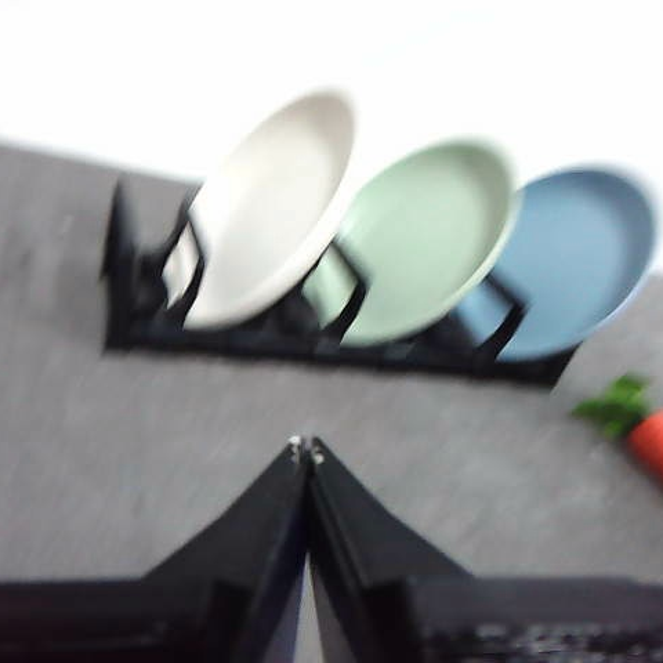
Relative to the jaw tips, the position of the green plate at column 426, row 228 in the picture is higher.
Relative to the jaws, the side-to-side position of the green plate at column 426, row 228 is 10.3 cm to the right.
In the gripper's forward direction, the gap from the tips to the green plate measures 42.1 cm.
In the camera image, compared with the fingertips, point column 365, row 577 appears lower.
